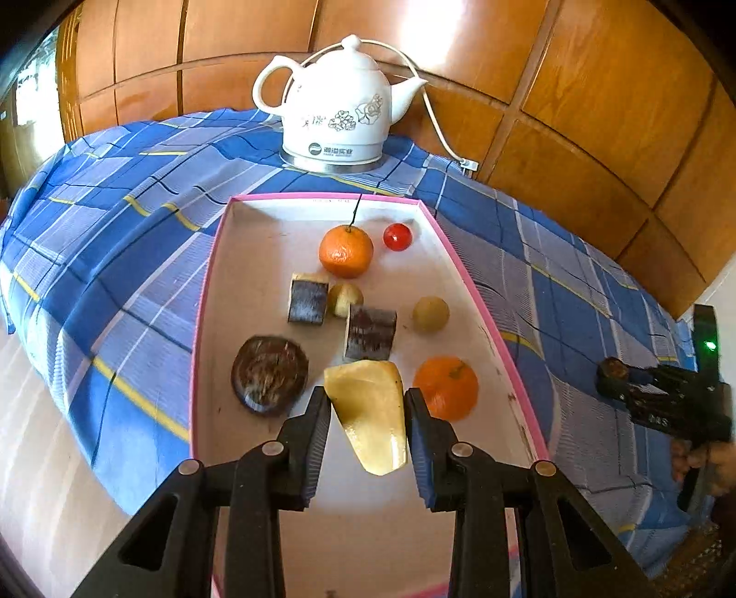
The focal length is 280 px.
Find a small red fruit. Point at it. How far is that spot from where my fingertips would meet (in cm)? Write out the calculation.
Where the fingertips would meet: at (365, 394), depth ~ 13.1 cm
Small red fruit: at (397, 235), depth ~ 23.5 cm
Forward = object depth - fingertip depth = 23.5 - 13.1 = 10.4 cm
Right of the fingertips ~ 2.7 cm
Down from the fingertips ~ -10.8 cm
Distance = sqrt(forward**2 + right**2 + down**2) = sqrt(10.4**2 + 2.7**2 + (-10.8)**2) = 15.2 cm
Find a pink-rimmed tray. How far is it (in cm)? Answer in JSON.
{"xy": [366, 536], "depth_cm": 11.6}
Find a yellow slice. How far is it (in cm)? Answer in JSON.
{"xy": [364, 391], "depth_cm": 10.3}
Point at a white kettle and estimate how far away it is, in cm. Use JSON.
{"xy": [341, 106], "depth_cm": 26.3}
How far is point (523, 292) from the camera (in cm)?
27.2
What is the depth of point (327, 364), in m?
0.173
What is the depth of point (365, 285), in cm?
21.7
